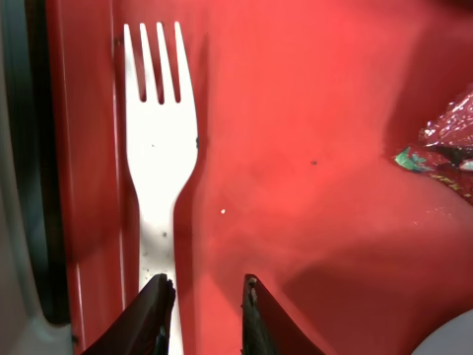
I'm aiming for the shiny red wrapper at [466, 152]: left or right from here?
right
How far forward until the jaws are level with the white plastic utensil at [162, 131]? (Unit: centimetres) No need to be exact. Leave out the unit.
3
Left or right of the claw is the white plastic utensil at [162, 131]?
left
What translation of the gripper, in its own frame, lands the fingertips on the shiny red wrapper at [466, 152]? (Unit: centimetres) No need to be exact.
right 7, then up 4, then forward 1
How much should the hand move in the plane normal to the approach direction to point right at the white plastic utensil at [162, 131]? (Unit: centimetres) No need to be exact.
left 1, then up 4
